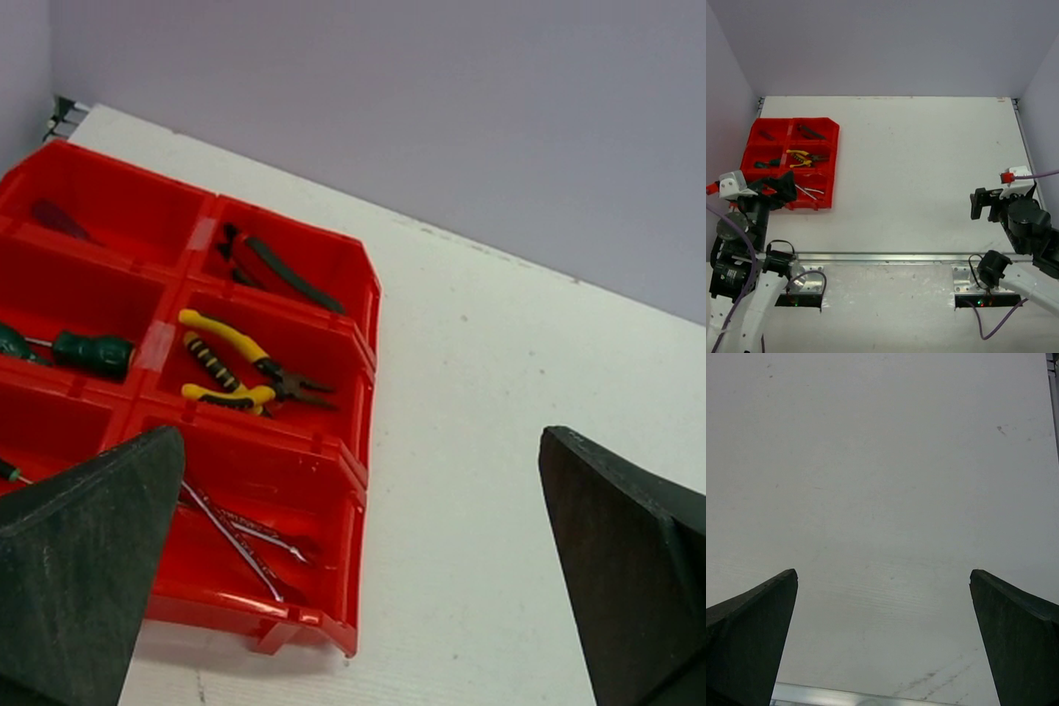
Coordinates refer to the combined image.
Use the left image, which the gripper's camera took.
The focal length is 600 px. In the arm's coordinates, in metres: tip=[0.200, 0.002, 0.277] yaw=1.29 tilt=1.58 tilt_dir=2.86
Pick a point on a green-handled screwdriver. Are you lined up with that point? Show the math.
Green-handled screwdriver: pixel (76, 351)
Spot straight below the gripper: (197, 688)
Error right in the image ≈ -0.133 m
Error up in the image ≈ 0.213 m
Image right, in the arm's axes = (cos(yaw), sin(yaw)) = (cos(1.29), sin(1.29)) = (0.277, 0.961)
Image up, in the arm's axes = (-sin(yaw), cos(yaw)) = (-0.961, 0.277)
Move = error right × image right + error up × image up = -0.133 × (0.277, 0.961) + 0.213 × (-0.961, 0.277) = (-0.242, -0.069) m
New position = tip + move = (0.200, 0.002) + (-0.242, -0.069) = (-0.042, -0.067) m
Distance to move = √((-0.242)² + (-0.069)²) = 0.252 m
Lined up (within 0.02 m)? 0.252 ≥ 0.02, so no
